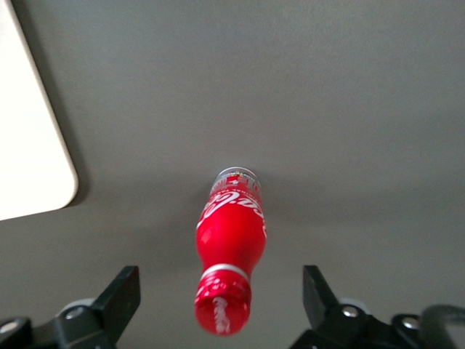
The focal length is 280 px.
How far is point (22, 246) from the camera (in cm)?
32.2
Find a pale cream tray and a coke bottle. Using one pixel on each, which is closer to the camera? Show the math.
Pale cream tray: pixel (30, 139), depth ≈ 28.8 cm
Coke bottle: pixel (229, 251), depth ≈ 15.4 cm
Depths: 15.4 < 28.8
Closer to the camera: coke bottle
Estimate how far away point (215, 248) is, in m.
0.157
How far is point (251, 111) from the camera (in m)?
0.282
